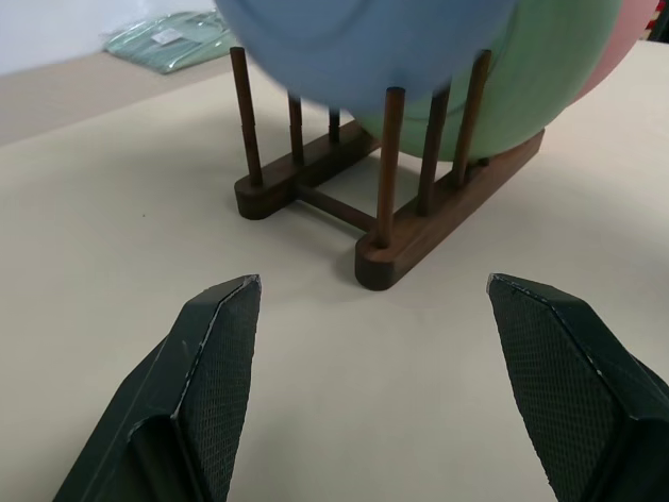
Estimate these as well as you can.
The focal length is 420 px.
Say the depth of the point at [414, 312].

21.0 cm

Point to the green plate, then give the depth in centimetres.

[548, 82], 21.4 cm

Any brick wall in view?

no

